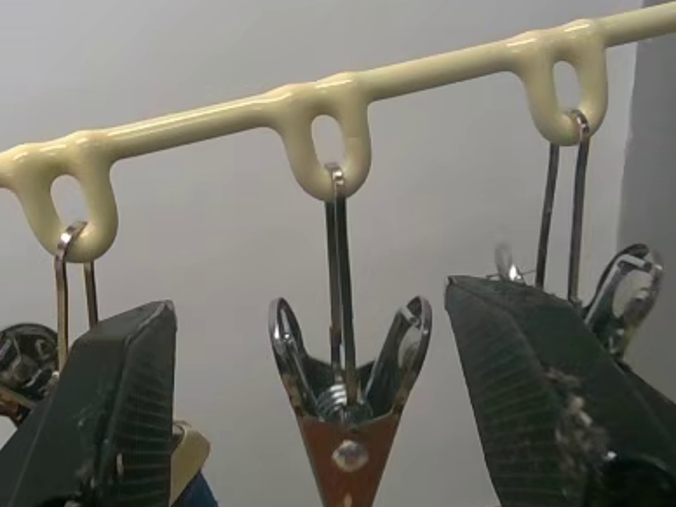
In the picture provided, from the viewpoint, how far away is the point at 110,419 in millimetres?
69

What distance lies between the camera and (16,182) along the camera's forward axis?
0.128 m

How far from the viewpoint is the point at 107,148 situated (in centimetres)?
13.3

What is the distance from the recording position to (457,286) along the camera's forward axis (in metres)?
0.110

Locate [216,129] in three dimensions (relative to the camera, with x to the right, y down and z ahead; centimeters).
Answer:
(-2.7, -2.7, 15.2)

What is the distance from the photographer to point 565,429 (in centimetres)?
7.1

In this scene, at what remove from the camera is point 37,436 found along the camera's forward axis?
0.067 metres

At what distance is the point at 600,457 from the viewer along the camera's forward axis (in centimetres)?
6.7

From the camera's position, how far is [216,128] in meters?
0.152

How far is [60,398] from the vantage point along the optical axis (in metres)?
0.071

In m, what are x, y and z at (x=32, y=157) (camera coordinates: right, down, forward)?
(-0.060, -0.019, 0.130)

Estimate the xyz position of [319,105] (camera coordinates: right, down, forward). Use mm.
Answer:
(-4, -31, 145)
